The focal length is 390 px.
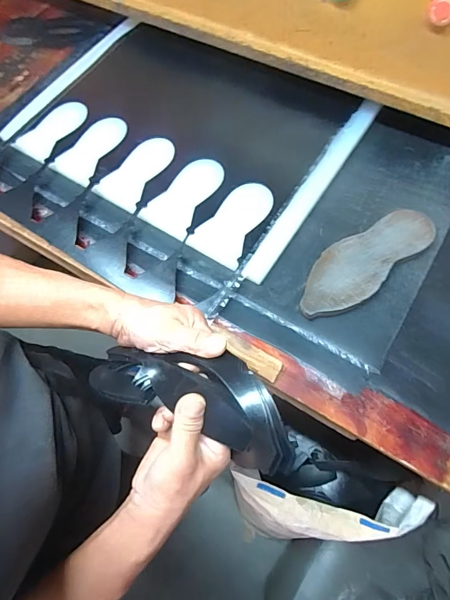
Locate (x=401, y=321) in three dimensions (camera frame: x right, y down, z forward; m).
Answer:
(0.263, 0.032, 0.579)

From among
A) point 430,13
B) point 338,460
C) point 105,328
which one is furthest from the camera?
point 338,460

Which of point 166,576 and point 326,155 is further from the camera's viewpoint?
point 166,576

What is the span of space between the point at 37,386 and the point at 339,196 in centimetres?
55.0

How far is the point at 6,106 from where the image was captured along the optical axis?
818mm

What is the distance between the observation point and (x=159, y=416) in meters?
0.390

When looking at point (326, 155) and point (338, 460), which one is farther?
point (338, 460)

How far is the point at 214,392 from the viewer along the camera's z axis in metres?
0.368

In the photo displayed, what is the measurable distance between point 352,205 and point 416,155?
6.26 inches

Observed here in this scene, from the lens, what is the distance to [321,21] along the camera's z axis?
24.38 inches

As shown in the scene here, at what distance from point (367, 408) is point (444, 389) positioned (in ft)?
0.368

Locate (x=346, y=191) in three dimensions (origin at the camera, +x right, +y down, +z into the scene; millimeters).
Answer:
(212, -190, 677)

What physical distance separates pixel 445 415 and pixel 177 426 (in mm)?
384

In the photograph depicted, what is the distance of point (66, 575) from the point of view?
1.106 feet

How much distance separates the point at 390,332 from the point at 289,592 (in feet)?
2.760

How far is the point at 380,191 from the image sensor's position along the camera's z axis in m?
0.675

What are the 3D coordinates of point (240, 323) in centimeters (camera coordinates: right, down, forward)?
(2.3, 3.6, 59.4)

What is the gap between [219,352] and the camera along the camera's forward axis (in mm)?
379

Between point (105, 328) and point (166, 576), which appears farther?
point (166, 576)

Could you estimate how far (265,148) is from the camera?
716 millimetres

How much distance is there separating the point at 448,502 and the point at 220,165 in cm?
98.8

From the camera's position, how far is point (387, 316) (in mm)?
583

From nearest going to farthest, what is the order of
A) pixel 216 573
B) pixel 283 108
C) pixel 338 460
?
pixel 283 108, pixel 338 460, pixel 216 573
